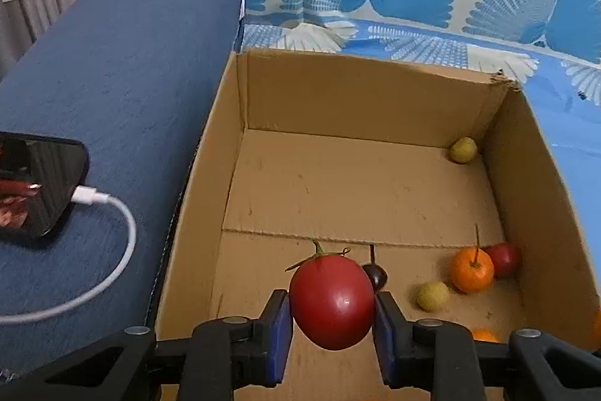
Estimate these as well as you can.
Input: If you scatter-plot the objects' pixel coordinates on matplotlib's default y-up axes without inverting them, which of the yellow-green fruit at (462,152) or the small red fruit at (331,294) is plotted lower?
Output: the yellow-green fruit
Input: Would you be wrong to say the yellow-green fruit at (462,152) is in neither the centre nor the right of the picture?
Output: yes
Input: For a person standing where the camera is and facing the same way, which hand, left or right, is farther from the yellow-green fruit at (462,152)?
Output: left
